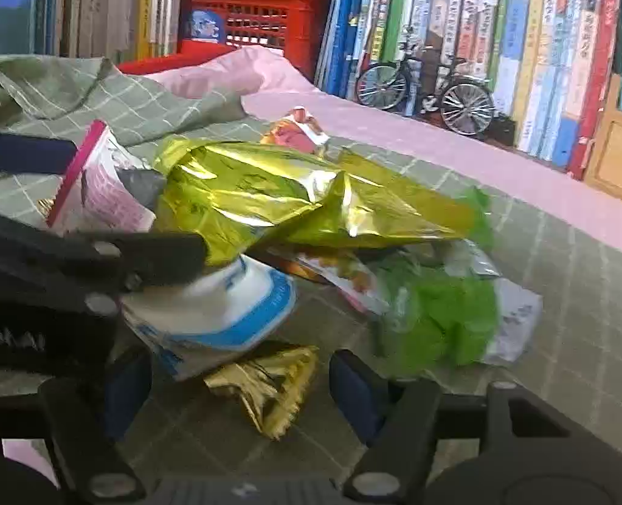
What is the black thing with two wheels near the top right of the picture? It is a small model bicycle.
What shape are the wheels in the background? Round, like circles.
Which object, the spot at pixel column 59, row 78 or the small gold scrap at pixel column 269, row 388, has more distance to the camera? the spot at pixel column 59, row 78
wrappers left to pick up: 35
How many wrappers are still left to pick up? 35 wrappers
Please report the distance between the lens and the blue-and-white packet at pixel column 214, row 321. [m] Roughly is fine. approximately 0.15 metres
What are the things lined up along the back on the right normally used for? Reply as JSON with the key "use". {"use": "reading"}
Depth of the spot at pixel column 115, row 85 from the viewer, in m? Roughly is fine. approximately 0.40 metres
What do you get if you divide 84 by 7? It's 12.
